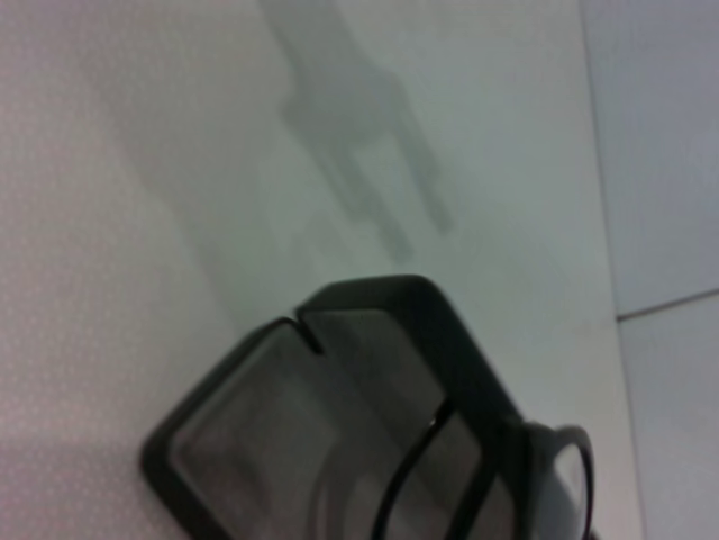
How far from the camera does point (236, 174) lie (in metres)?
0.252

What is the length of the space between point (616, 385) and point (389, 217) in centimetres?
20.5

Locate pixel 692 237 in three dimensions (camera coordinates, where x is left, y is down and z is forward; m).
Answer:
(-0.204, -0.021, 0.430)

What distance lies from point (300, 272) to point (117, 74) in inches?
3.67

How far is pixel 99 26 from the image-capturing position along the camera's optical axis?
0.226m

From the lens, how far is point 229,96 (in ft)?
0.856

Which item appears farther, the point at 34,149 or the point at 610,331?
the point at 610,331

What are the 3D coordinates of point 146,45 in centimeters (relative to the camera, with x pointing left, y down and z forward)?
(7.7, -7.9, 23.8)

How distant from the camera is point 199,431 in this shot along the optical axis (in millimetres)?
200

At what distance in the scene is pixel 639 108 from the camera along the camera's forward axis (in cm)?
49.4

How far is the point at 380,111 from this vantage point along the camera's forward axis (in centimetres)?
33.4

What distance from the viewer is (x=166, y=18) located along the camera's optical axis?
0.815ft

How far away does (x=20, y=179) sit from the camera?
19.1 cm

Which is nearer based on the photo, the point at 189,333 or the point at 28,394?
the point at 28,394

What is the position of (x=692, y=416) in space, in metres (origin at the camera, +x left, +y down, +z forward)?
(-0.186, 0.083, 0.392)

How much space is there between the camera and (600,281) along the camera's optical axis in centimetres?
45.3

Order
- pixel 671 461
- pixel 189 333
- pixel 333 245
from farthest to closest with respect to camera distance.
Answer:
1. pixel 671 461
2. pixel 333 245
3. pixel 189 333

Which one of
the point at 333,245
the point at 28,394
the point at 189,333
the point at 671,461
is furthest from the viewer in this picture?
the point at 671,461

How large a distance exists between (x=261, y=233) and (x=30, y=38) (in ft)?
0.312

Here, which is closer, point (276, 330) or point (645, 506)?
point (276, 330)

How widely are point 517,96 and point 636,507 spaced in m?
0.268

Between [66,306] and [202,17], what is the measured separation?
5.15 inches

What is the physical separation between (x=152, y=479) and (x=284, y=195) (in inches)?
4.71
